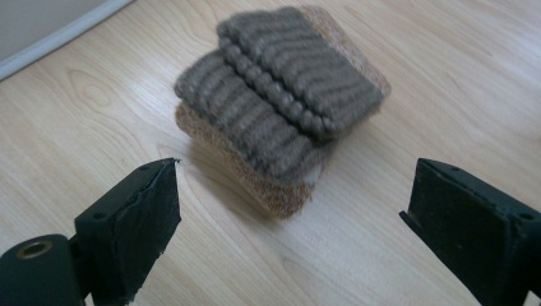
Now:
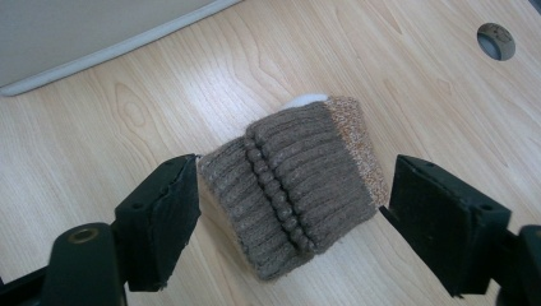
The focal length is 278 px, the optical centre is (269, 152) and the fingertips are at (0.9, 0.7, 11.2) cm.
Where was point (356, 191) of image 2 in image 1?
[356, 79]
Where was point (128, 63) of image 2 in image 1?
[77, 48]
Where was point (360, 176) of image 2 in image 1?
[355, 69]
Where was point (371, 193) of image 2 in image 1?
[372, 81]
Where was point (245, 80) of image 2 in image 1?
[206, 37]
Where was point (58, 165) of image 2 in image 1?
[19, 167]
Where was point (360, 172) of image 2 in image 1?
[353, 65]
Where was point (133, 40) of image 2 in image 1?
[76, 23]
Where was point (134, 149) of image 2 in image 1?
[105, 129]
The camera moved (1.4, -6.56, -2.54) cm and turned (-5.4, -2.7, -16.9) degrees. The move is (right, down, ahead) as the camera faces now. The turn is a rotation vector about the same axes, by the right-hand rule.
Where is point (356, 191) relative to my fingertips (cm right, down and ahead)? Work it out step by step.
Match in image 1: (356, 79)
Lens distortion: small
Without the rotation = (356, 79) rotated by (5.4, 2.7, 16.9) degrees = (395, 81)
Disparity in y = 81 - 191 = -110 px
Pixels from centre = 81 - 152 = -71 px
Depth = (focal length * move down - pixels from centre * move ahead) / disparity = (278 * (-6.56) - (-71) * (-2.54)) / (-110) = (-1823.68 - 180.34) / (-110) = -2004.02 / (-110) = 18.2 cm
Right of the camera = (x - centre x) * depth / focal length = (356 - 269) * 18.2 / 278 = 5.7 cm
Down from the camera = (y - centre y) * depth / focal length = (191 - 152) * 18.2 / 278 = 2.6 cm
Offset = (right, down, depth) - fingertips = (5.7, 2.6, 18.2) - (0.9, 0.7, 11.2) = (4.8, 1.9, 7.0) cm
Between the fingers? no
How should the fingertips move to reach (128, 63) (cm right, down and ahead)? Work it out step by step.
Match in image 1: (77, 48)
Lens distortion: small
Without the rotation = (77, 48) rotated by (5.4, 2.7, 16.9) degrees = (129, -31)
Disparity in y = -31 - 63 = -94 px
Pixels from centre = -31 - 152 = -183 px
Depth = (focal length * move down - pixels from centre * move ahead) / disparity = (278 * (-6.56) - (-183) * (-2.54)) / (-94) = (-1823.68 - 464.82) / (-94) = -2288.5 / (-94) = 24.3 cm
Right of the camera: about -12.5 cm
Down from the camera: about -7.9 cm
Offset = (right, down, depth) - fingertips = (-12.5, -7.9, 24.3) - (0.9, 0.7, 11.2) = (-13.4, -8.6, 13.1) cm
Between the fingers? no
